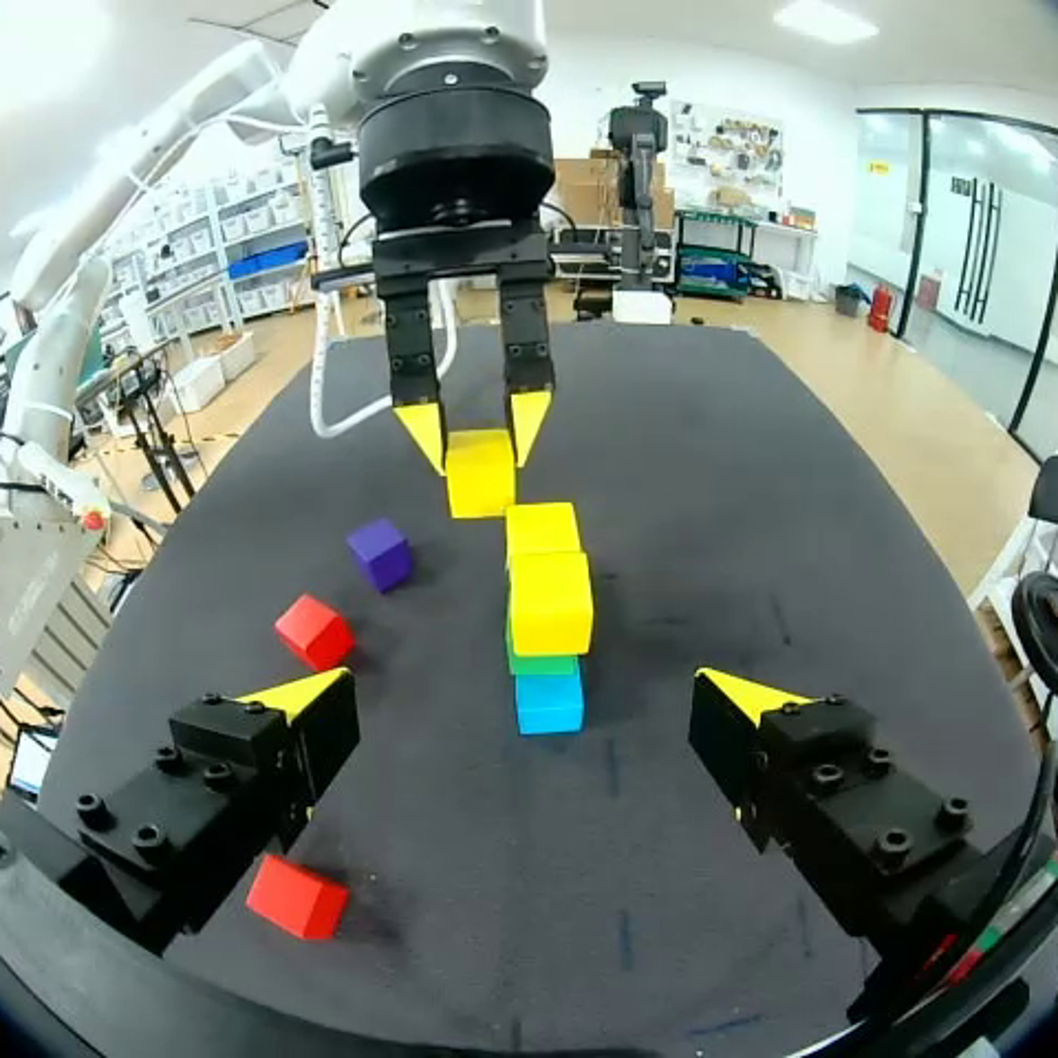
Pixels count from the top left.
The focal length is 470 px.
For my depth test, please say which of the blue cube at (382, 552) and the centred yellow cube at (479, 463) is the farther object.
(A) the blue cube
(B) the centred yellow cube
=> A
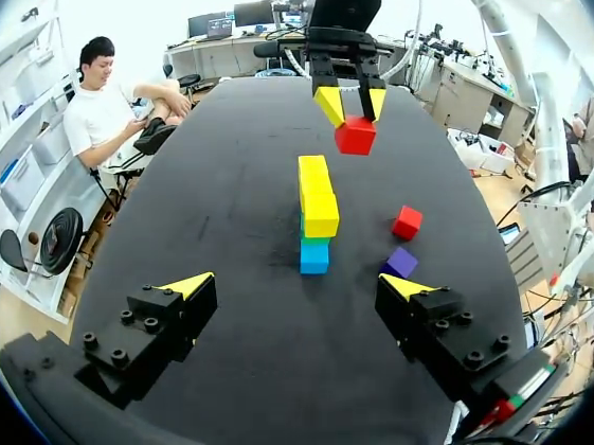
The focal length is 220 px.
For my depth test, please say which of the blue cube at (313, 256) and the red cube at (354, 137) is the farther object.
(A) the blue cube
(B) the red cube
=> A
